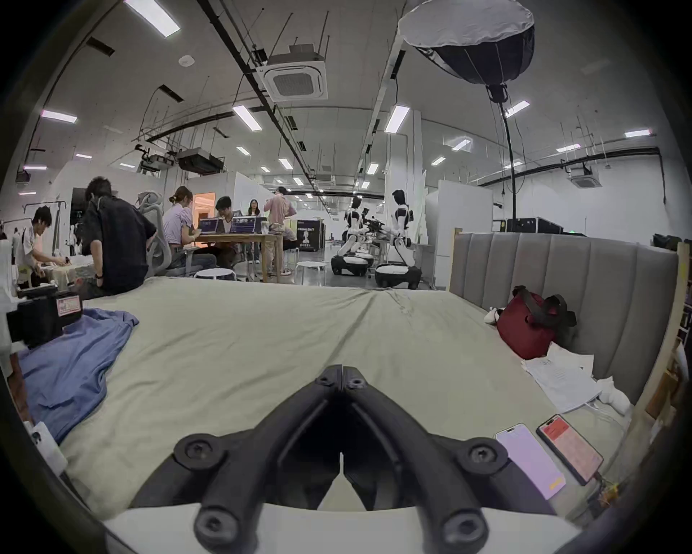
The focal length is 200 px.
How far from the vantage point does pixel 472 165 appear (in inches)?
244.33

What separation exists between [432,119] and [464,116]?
1.079 meters

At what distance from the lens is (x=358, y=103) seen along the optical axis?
15.426ft

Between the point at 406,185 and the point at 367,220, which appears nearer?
the point at 367,220

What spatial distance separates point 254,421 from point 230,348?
0.233 metres

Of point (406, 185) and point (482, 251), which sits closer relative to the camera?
point (482, 251)

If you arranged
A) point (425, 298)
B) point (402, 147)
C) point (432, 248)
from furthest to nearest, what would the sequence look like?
1. point (402, 147)
2. point (432, 248)
3. point (425, 298)

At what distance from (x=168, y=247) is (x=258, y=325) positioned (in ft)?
5.033

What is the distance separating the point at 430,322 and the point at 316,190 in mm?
8098

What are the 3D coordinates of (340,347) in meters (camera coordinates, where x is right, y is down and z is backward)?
(-0.015, 0.172, -0.489)

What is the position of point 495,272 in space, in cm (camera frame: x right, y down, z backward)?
(62.5, -2.0, -71.5)

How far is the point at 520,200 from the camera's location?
4.818 metres

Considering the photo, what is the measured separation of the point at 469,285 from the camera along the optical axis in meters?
0.902

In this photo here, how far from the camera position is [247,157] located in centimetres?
650.4

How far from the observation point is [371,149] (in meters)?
6.279

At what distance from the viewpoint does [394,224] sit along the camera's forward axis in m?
2.927

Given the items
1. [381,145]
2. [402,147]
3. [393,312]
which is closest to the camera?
[393,312]

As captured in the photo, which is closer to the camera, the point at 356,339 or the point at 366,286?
the point at 356,339

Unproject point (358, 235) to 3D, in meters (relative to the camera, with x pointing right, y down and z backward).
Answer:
(0.240, -0.796, -3.834)

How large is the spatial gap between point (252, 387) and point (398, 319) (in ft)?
1.679

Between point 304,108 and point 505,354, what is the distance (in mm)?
7380

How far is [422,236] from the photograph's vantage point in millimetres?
3455

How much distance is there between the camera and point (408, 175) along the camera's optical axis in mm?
5485
